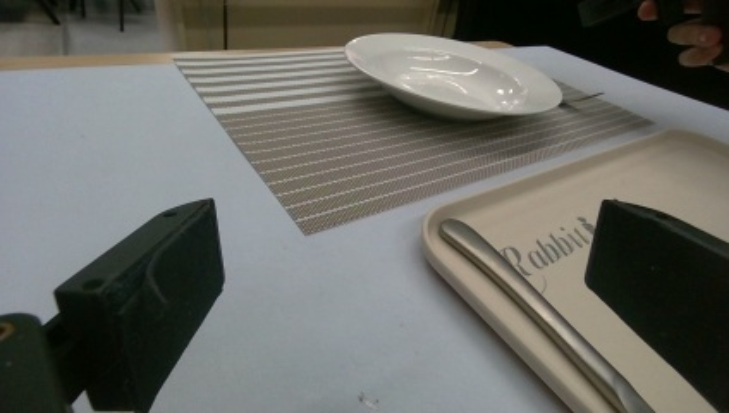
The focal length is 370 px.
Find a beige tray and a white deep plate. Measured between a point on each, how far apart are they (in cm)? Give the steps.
Beige tray: at (664, 172), depth ≈ 32.1 cm
White deep plate: at (461, 81), depth ≈ 42.1 cm
Offset across the image ≈ 18.8 cm
Depth offset = 42.1 − 32.1 = 10.0 cm
Distance = √(offset across the image² + depth offset²) = √(18.8² + 10.0²) = 21.3 cm
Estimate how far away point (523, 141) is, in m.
0.34
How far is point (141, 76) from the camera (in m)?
0.33
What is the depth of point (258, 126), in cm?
28.8
